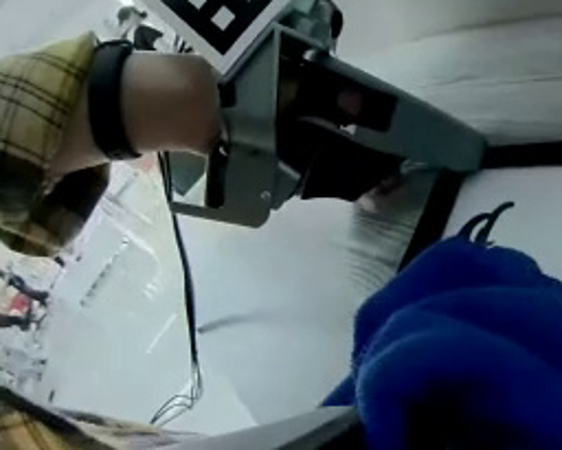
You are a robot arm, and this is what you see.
viewer distance to the spot at (211, 40) = 0.144m.
the spot at (372, 442) distance to camera = 0.086m.
the spot at (363, 255) behind the spot at (378, 148) (depth) = 0.049m.
deeper of the spot at (200, 27) and the spot at (165, 104) = The spot at (165, 104).
